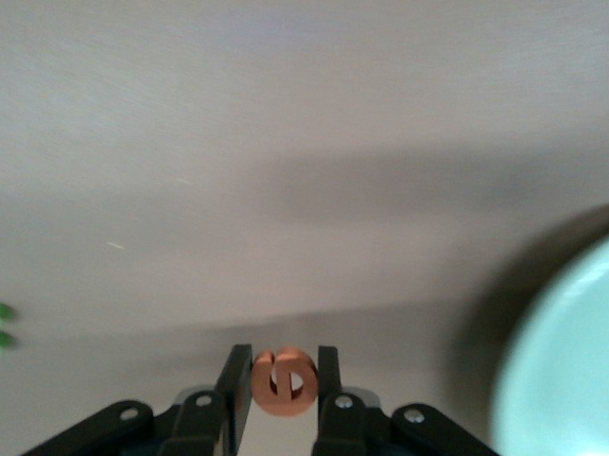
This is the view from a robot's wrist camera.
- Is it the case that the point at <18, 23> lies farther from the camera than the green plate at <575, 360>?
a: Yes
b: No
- b
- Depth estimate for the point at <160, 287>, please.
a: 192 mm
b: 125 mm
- a
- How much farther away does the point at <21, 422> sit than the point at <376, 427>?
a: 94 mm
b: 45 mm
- a
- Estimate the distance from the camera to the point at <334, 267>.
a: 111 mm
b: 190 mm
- b
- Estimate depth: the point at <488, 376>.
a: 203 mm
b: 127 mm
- a
